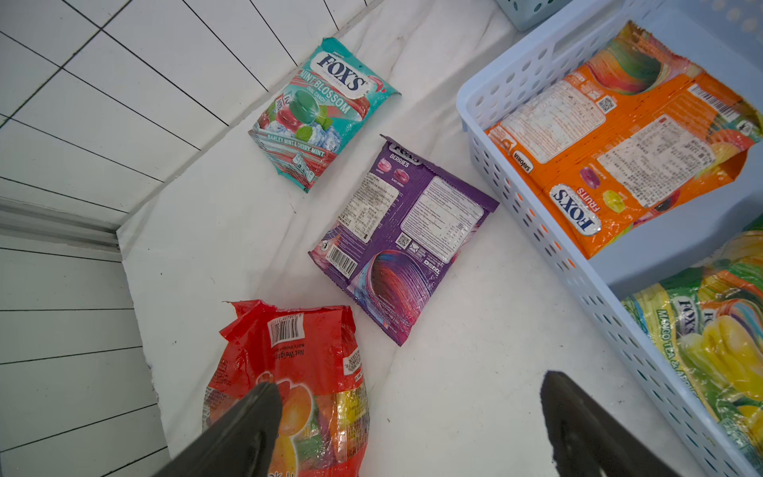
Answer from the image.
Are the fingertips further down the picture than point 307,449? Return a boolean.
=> False.
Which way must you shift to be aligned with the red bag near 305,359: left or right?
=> Looks like left.
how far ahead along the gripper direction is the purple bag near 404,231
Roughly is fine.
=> Approx. 7 in.
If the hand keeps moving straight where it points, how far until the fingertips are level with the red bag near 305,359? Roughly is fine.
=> Looks like 4 in.
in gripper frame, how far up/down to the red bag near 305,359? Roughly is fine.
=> It's 4 in down in the gripper's frame.
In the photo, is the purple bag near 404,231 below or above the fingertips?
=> In the photo, the purple bag near 404,231 is above the fingertips.
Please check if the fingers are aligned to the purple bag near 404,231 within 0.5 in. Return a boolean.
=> false
